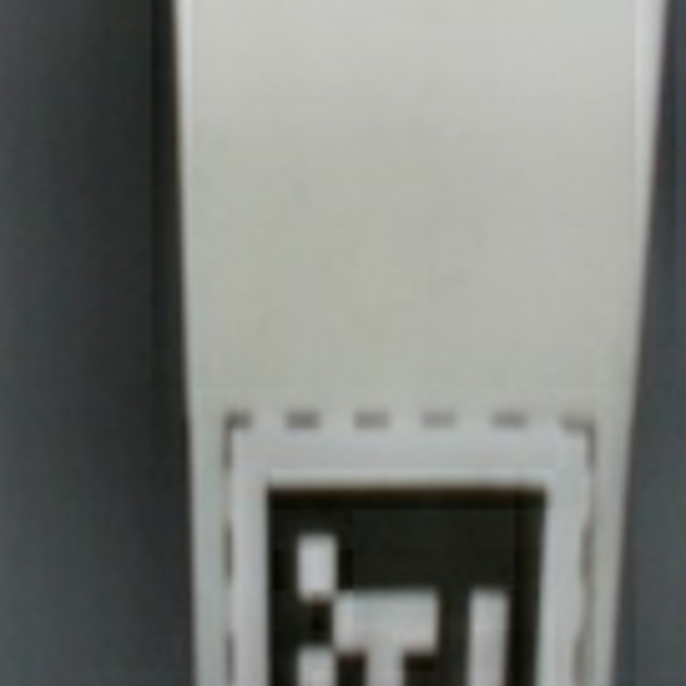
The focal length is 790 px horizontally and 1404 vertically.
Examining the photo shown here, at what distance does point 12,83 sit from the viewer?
0.09 metres

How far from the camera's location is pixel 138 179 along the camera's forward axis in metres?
0.09

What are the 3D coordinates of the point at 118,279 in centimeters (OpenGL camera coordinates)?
(-2.7, 0.4, -9.5)

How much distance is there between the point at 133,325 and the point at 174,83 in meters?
0.02

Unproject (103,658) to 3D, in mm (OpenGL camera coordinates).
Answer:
(-31, -23, -104)

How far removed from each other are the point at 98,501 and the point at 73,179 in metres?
0.02

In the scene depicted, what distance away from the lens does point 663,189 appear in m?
0.10

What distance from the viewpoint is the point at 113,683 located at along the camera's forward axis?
0.10 metres

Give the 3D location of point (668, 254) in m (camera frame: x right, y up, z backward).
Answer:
(0.039, 0.006, -0.097)

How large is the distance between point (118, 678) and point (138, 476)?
17 millimetres

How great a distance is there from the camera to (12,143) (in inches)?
3.64

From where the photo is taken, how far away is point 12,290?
95 millimetres

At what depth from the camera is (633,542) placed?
0.10 meters

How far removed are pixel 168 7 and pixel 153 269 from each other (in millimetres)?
18

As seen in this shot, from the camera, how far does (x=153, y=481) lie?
100 millimetres

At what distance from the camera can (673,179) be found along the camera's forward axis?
3.74 inches
